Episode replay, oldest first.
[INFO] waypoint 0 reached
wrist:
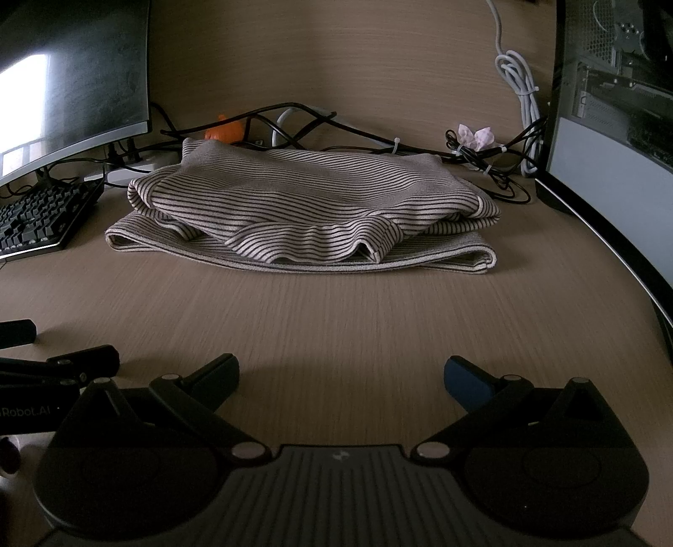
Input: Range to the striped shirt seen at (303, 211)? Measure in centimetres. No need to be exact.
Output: Approx. 22 cm.
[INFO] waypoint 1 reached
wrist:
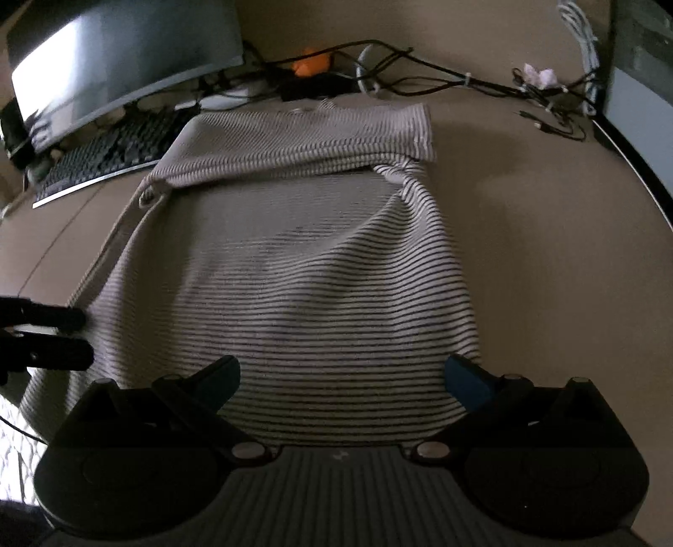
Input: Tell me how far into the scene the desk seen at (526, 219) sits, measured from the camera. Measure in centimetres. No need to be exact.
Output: Approx. 21 cm.
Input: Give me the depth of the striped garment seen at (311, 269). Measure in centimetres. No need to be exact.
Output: Approx. 19 cm.
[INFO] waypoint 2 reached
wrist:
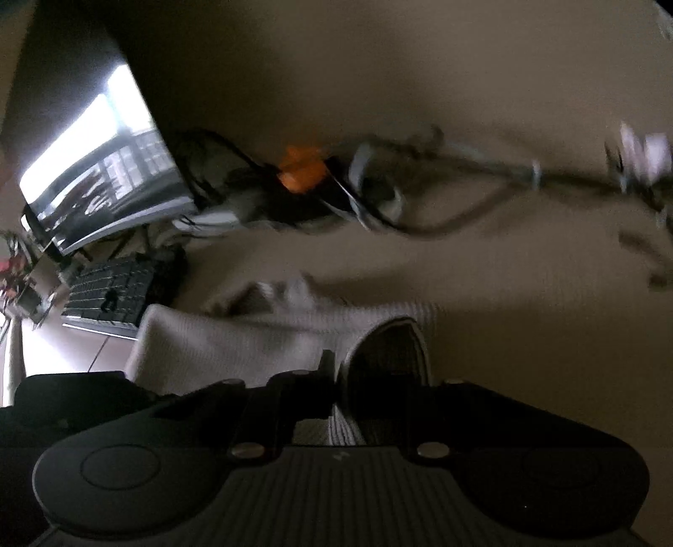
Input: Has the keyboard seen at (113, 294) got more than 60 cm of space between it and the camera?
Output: No.
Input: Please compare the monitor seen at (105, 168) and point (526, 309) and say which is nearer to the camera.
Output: Point (526, 309).
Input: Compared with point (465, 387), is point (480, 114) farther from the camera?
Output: Yes.
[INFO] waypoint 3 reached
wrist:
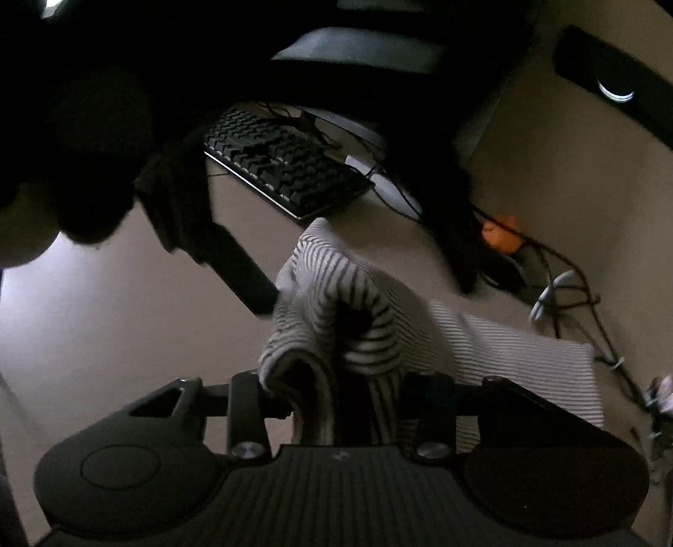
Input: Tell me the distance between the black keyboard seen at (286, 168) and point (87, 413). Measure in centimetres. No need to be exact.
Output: Approx. 32 cm.
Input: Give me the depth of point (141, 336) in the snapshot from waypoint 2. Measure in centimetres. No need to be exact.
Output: Approx. 24 cm.
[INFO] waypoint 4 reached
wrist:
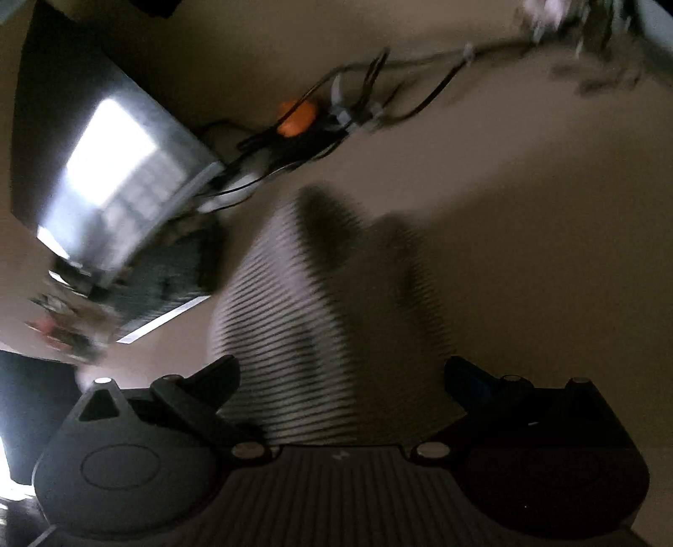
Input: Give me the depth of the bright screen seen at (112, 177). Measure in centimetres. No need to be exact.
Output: Approx. 38 cm.
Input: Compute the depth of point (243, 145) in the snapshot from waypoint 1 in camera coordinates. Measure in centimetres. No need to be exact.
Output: Approx. 27 cm.
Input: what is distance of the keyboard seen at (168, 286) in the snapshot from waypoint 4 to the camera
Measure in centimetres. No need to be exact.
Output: Approx. 45 cm.
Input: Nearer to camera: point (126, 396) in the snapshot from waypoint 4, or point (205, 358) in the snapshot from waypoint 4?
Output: Point (126, 396) in the snapshot from waypoint 4.
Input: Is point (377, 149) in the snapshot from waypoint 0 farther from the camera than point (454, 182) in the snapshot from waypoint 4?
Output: Yes.
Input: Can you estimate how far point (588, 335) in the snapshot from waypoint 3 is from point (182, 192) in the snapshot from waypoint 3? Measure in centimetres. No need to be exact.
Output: Approx. 46 cm.
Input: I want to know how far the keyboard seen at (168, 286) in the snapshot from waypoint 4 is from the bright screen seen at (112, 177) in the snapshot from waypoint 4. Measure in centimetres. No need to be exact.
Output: Approx. 21 cm.
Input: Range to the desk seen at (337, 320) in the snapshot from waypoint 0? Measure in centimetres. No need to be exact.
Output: Approx. 18 cm.
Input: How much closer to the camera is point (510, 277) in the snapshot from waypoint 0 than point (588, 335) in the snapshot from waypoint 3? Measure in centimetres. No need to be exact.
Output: 11 cm.
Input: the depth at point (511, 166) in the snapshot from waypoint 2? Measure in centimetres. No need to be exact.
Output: Approx. 23 cm.
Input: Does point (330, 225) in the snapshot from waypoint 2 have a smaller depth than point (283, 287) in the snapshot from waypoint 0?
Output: No.
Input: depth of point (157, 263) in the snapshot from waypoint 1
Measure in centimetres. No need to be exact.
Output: Approx. 22 cm.
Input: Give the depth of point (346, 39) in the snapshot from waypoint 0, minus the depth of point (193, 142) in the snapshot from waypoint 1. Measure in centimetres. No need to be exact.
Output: 5 cm.
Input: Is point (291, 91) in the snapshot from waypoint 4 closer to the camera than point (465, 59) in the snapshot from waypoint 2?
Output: No.
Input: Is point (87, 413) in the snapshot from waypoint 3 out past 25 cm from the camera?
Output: No.
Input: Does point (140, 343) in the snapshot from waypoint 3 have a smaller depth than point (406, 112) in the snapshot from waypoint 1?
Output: Yes.
